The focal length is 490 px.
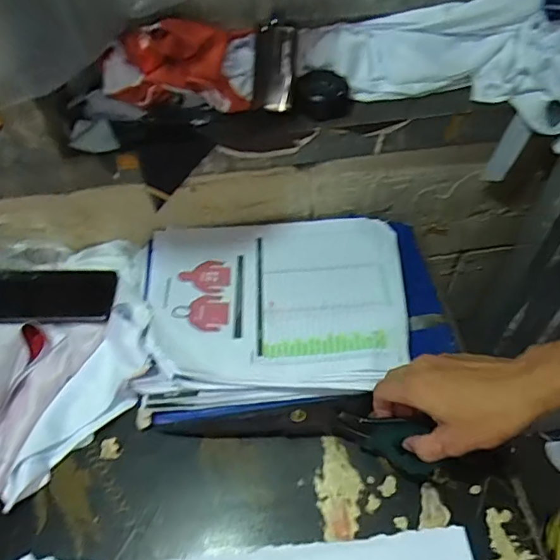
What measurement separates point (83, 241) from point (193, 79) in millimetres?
259

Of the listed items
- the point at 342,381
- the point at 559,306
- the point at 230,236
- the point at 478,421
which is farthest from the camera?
the point at 559,306

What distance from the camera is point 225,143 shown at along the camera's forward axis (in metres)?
0.535

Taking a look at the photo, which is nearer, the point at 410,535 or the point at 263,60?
the point at 410,535

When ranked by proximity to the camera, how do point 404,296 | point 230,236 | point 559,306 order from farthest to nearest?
1. point 559,306
2. point 230,236
3. point 404,296

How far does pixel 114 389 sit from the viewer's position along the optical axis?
0.524 meters

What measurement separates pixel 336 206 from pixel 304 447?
308 millimetres

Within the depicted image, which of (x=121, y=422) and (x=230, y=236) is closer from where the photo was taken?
(x=121, y=422)

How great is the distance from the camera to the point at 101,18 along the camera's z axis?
44.9 cm

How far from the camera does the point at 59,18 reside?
41.7 centimetres

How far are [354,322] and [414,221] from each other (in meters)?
0.229

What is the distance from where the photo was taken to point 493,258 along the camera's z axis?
77.1 cm

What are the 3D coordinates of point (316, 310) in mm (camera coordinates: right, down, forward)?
(42, 35, 555)

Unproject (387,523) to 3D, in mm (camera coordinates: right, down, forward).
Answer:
(98, 223, 449)

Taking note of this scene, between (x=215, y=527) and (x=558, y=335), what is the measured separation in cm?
61.6

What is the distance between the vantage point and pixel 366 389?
0.503 metres

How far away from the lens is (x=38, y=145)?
1.657 feet

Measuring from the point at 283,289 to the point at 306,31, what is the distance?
0.942 ft

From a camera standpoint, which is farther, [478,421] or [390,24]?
[390,24]

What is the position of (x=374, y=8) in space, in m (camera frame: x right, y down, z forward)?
(0.102, -0.293, 0.528)

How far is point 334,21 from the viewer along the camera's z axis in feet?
1.749

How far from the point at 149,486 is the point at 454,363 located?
1.038 feet

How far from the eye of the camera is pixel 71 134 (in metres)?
0.521
